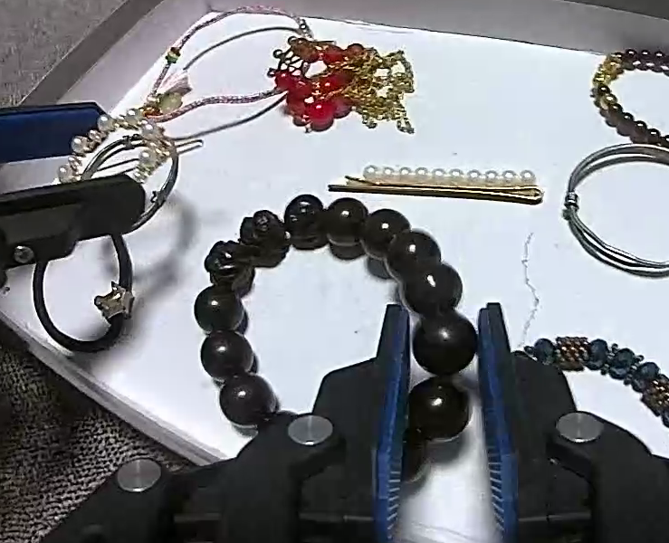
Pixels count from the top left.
Prompt: am i right that the spot at column 492, row 39 is further from camera than the spot at column 592, row 424
Response: yep

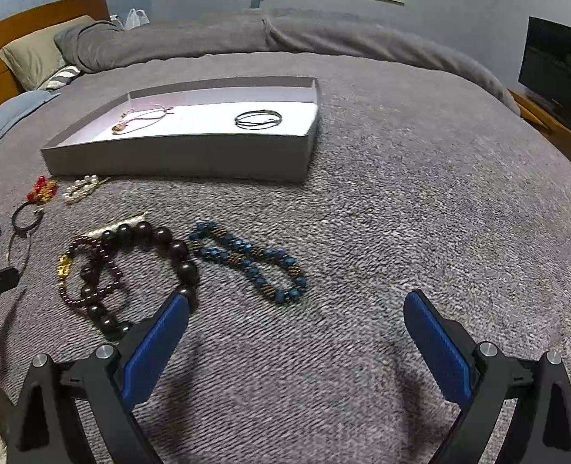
Prompt: am i right that the spot at column 286, row 245 is further from camera than the spot at column 280, row 419
Response: yep

